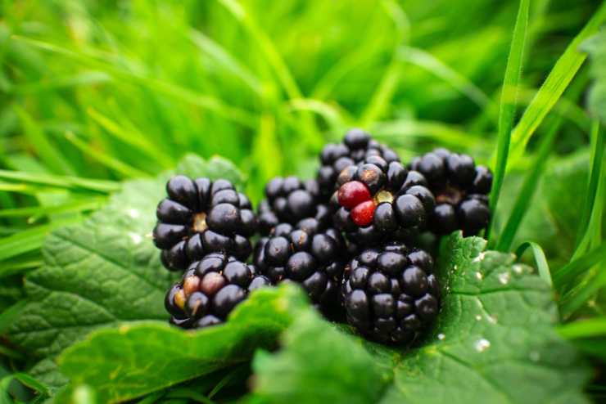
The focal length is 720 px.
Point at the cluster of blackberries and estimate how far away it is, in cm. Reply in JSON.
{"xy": [325, 237], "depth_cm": 15.8}
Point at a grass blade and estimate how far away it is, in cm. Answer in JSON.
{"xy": [591, 191], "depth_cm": 15.6}
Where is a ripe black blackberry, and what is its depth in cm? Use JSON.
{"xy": [211, 290], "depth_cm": 14.5}
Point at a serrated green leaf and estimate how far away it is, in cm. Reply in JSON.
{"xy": [101, 269], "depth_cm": 17.3}
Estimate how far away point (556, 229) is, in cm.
19.8
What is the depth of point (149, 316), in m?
0.171
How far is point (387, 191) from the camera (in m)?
0.157
